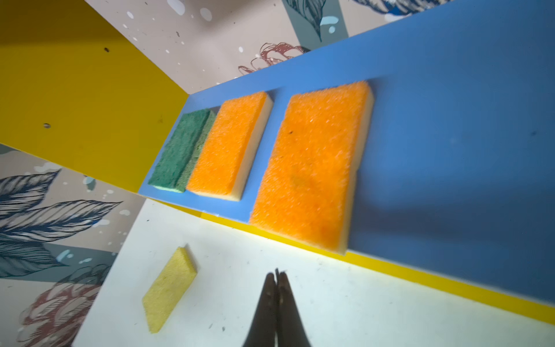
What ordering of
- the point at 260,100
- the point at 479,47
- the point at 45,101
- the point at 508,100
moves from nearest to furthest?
the point at 508,100 → the point at 479,47 → the point at 260,100 → the point at 45,101

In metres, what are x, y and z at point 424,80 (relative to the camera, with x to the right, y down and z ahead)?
(0.108, -0.062, 0.142)

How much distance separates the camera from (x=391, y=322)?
0.20 meters

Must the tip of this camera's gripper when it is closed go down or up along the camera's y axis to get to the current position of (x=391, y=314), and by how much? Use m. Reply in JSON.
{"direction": "down", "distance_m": 0.093}

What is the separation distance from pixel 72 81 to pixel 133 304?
429mm

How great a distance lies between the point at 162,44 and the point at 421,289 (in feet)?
2.11

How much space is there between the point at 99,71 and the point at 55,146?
11.2 cm

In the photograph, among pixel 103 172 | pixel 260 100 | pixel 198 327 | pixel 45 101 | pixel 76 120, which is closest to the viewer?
pixel 260 100

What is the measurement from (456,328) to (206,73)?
2.006 feet

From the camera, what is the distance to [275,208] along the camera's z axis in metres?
0.14

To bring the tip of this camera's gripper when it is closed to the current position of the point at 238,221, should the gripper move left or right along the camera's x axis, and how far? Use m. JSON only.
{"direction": "left", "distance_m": 0.035}

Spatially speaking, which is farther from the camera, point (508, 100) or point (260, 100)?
point (260, 100)

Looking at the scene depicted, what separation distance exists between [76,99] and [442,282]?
47.5 centimetres

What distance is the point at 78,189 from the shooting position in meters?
0.54

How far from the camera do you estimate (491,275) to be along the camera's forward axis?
0.09m

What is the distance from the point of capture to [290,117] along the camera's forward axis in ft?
0.56

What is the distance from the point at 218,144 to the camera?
8.62 inches

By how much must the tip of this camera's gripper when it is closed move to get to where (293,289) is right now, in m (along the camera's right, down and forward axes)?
(0.024, 0.103, 0.174)

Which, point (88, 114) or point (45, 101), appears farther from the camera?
point (88, 114)

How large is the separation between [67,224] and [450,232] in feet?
2.60

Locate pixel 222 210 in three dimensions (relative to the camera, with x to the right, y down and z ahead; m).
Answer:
(-0.056, 0.039, 0.200)

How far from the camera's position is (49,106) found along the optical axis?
24.4cm

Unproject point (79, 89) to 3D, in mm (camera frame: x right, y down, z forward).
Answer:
(-267, -103, 264)

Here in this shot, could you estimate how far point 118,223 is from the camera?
2.022 feet

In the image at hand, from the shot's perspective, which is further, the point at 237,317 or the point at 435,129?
the point at 237,317

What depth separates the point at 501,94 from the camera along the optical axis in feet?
0.37

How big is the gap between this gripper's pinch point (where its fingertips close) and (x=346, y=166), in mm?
76
